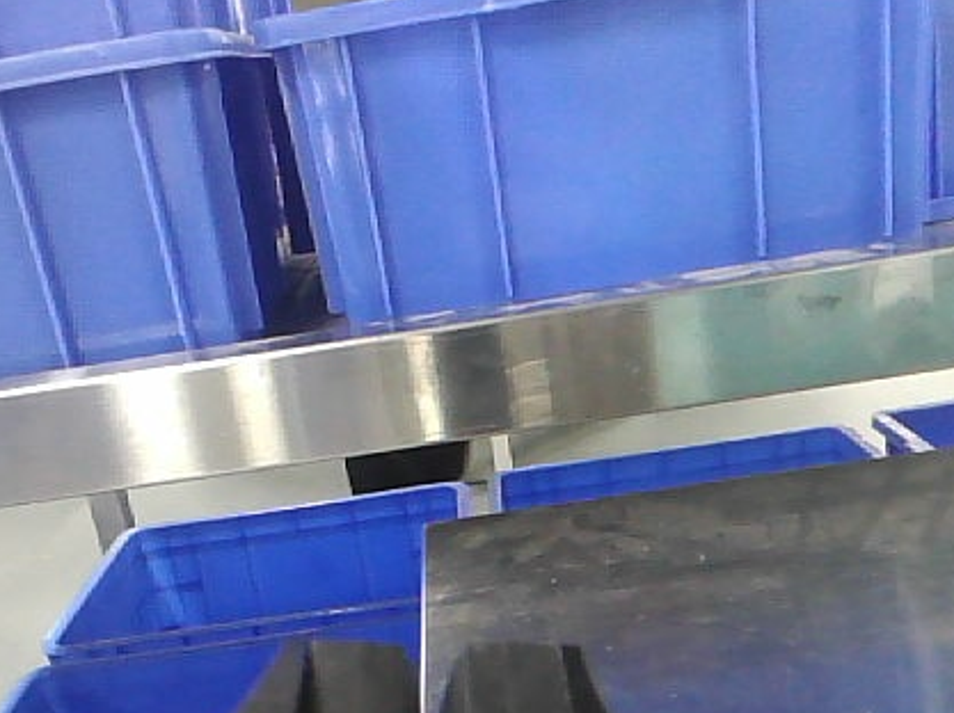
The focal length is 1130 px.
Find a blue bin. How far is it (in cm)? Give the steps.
Location: (561, 131)
Edges: (303, 173), (931, 73)
Apparent size = sqrt((931 - 303)**2 + (173 - 73)**2) = 636 px
Actual size ~ 32.2 cm
Distance from the camera = focal length * actual size / apparent size = 1130 * 32.2 / 636 = 57.2 cm
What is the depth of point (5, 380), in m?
0.607
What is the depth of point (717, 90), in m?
0.574
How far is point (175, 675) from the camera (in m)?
1.073
